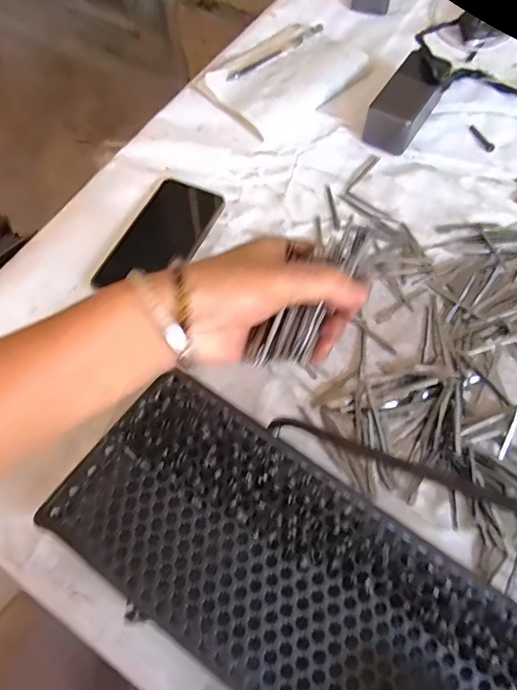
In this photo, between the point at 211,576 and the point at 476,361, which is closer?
the point at 211,576

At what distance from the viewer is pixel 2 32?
1808 mm

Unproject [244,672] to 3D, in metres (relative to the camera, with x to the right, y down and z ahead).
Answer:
(-0.008, 0.193, 0.300)

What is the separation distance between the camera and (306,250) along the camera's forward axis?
31.8 cm

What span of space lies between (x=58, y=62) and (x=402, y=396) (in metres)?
1.74

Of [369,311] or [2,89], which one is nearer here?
[369,311]

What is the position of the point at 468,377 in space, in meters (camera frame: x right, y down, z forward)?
(0.192, 0.030, 0.464)

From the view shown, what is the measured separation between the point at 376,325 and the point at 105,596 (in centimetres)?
32.9

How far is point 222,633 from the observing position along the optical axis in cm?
30.8

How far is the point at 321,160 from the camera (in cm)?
60.3

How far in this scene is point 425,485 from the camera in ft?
1.37

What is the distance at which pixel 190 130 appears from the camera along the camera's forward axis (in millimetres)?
614

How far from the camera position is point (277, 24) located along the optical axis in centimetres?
72.8

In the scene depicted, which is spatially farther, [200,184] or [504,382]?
[200,184]

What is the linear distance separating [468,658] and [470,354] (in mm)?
258

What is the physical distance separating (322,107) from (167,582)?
1.860 feet

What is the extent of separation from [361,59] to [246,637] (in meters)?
0.68

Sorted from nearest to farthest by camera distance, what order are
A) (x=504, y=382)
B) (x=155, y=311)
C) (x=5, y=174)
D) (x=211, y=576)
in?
(x=155, y=311) < (x=211, y=576) < (x=504, y=382) < (x=5, y=174)

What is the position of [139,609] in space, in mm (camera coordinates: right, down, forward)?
(-73, 163, 315)

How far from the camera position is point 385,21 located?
0.73m

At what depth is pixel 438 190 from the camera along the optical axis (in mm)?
583

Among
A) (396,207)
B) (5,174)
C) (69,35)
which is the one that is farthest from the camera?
(69,35)

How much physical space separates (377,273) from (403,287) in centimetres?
3.0
